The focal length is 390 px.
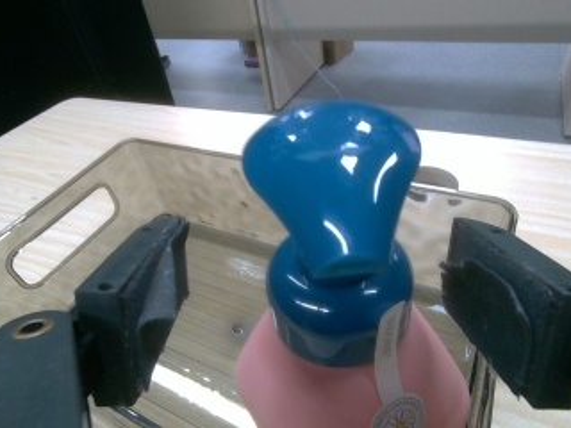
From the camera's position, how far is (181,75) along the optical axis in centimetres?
243.4

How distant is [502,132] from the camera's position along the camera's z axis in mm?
1503

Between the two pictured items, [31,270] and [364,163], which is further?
[31,270]

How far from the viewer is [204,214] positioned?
12.36 inches

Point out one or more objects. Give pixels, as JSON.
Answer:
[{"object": "clear bin", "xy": [63, 259]}]

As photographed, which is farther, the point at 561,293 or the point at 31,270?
the point at 31,270

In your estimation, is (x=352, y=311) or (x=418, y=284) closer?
(x=352, y=311)

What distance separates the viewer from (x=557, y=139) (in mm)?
1425

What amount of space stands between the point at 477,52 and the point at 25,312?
2.370 meters

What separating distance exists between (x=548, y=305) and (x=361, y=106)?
0.048m

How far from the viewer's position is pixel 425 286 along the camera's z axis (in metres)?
0.247

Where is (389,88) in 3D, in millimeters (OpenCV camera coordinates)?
(513, -618, 1910)

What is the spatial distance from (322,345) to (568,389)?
0.156 ft

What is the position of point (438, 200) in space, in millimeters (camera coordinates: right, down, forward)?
(80, -7, 205)

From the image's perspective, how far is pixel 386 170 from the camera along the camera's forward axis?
0.062 meters

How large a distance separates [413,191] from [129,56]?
138.0cm

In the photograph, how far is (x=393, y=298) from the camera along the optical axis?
3.52 inches

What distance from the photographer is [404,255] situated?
9.8 cm
